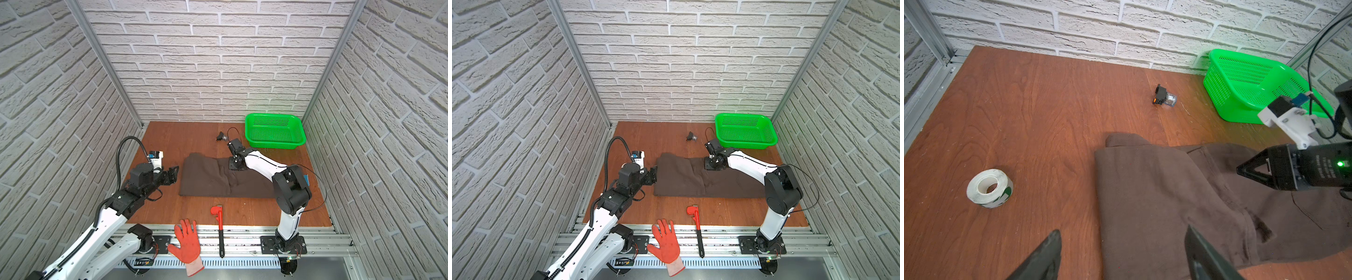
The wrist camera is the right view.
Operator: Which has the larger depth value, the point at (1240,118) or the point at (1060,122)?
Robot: point at (1240,118)
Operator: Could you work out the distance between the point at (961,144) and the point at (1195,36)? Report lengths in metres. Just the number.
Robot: 0.682
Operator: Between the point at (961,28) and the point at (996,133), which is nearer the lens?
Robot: point at (996,133)
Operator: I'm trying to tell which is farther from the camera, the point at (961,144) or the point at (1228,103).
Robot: point at (1228,103)
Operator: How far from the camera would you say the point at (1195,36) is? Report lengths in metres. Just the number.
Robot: 0.524
